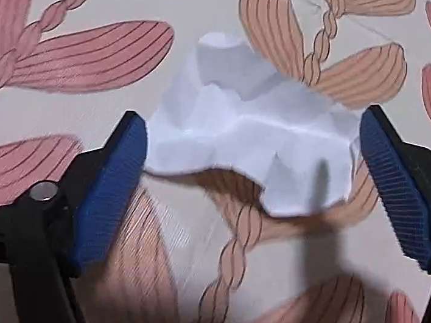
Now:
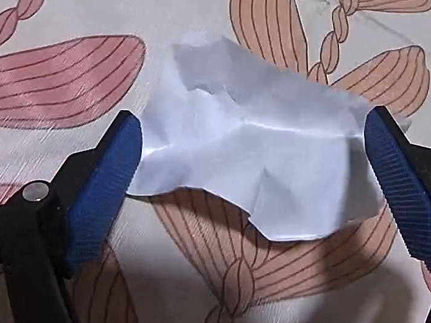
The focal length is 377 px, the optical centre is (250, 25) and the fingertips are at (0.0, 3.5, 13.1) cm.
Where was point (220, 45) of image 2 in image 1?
[233, 49]
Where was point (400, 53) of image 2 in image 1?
[382, 49]
